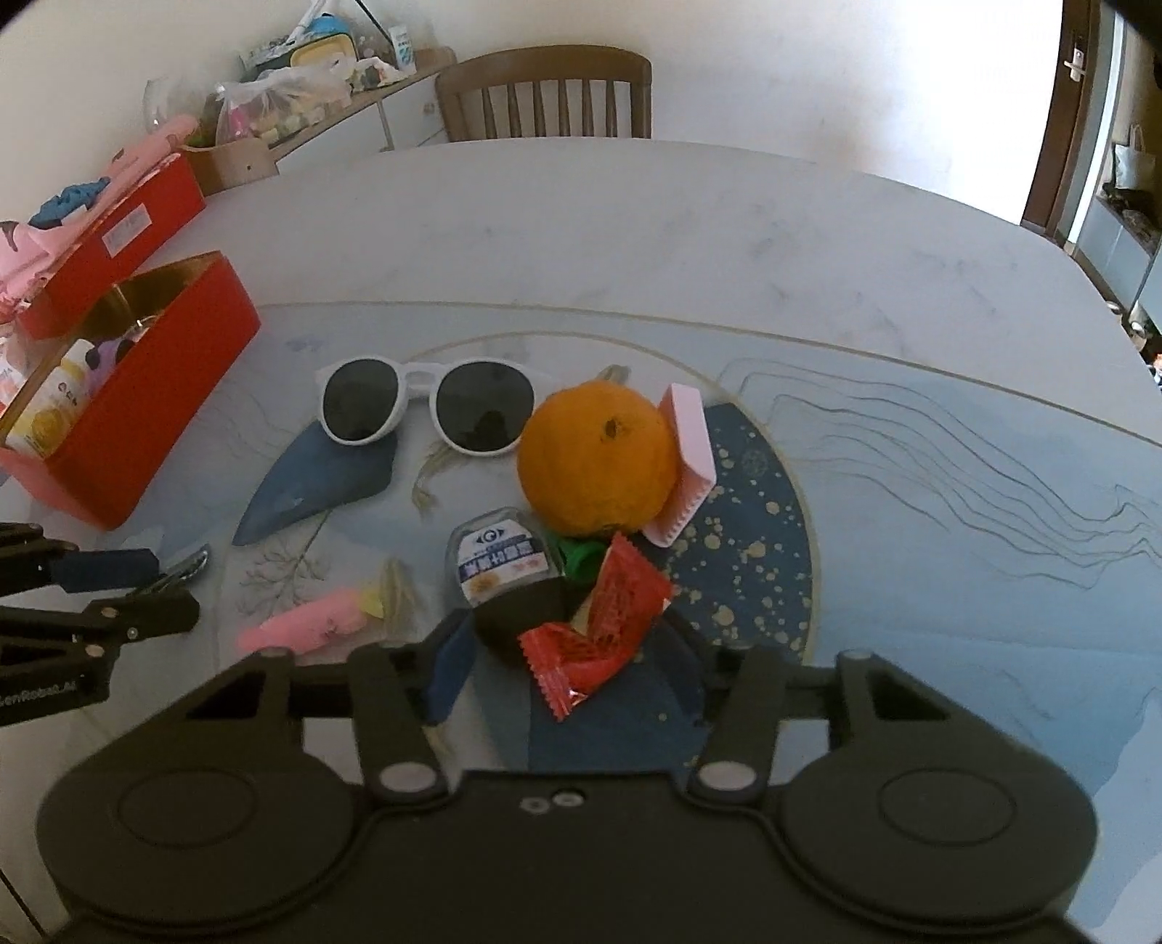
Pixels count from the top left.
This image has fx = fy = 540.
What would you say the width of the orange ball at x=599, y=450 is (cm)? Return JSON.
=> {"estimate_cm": 5.2}
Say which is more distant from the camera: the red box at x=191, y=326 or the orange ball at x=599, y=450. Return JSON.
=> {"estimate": "red box"}
